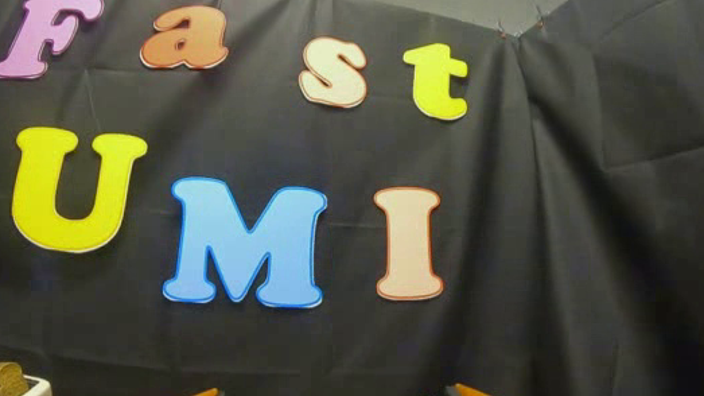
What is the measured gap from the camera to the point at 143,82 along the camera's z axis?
94.2 cm

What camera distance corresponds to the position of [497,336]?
933 millimetres

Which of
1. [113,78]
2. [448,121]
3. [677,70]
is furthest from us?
[448,121]

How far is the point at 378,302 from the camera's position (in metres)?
0.96

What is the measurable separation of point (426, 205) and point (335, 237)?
0.821 ft

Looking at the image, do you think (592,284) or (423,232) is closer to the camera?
(592,284)

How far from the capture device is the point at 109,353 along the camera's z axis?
29.84 inches

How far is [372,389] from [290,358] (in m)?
0.21

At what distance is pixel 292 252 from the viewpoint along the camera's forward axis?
937 millimetres

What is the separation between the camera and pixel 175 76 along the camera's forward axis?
97.4 centimetres

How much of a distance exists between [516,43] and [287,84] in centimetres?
84.2

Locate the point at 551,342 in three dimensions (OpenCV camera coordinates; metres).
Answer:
(0.449, 0.362, 0.844)

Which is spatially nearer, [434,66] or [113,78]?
[113,78]

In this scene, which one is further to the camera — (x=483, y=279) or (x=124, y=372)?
(x=483, y=279)

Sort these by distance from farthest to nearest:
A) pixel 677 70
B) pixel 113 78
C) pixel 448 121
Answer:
pixel 448 121 > pixel 113 78 > pixel 677 70

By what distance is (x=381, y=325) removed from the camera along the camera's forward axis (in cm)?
94.4

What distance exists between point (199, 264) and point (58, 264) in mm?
327

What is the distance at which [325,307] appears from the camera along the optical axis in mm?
923

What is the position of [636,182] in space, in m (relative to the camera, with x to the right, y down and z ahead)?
(0.620, -0.043, 0.796)

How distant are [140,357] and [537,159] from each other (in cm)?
112.4

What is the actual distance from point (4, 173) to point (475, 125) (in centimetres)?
123.4

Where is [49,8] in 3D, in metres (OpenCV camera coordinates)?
(-0.851, -0.624, 0.890)

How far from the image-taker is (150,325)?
0.80m
